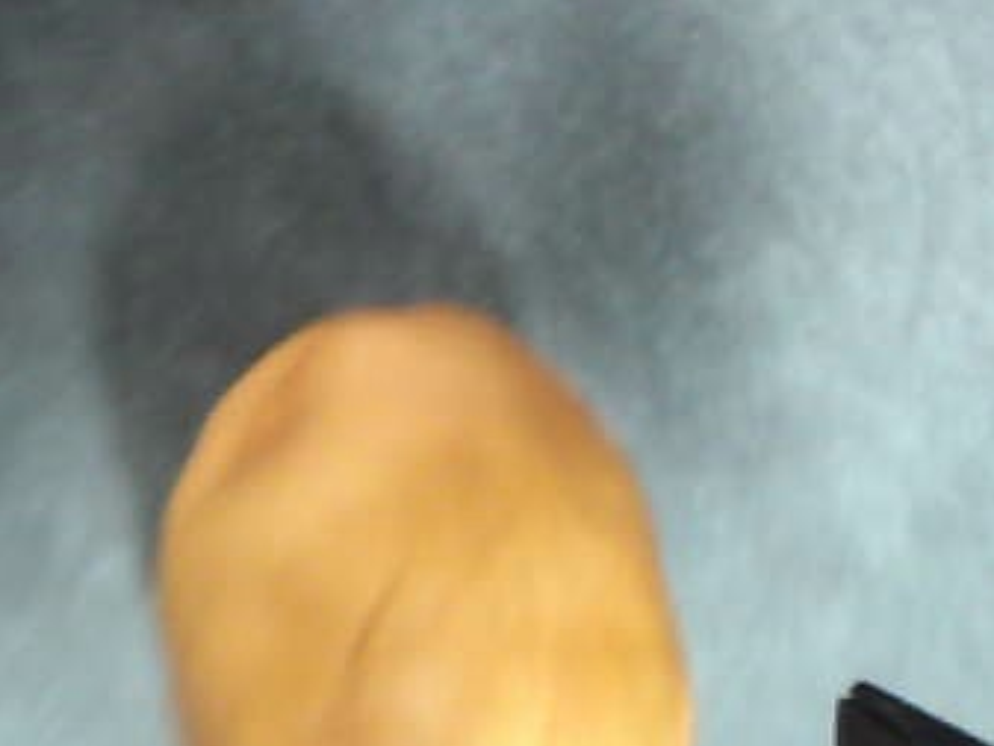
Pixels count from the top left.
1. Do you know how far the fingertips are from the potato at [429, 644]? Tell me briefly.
Distance from the claw tips to the potato at [429, 644] is estimated at 1.2 centimeters.
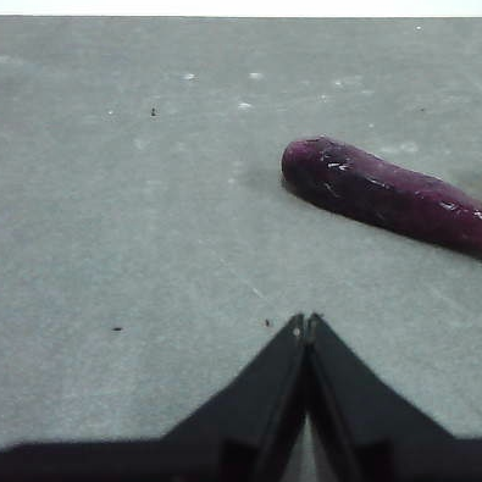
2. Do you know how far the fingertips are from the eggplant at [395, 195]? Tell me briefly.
Distance from the claw tips to the eggplant at [395, 195] is estimated at 20.6 centimeters.
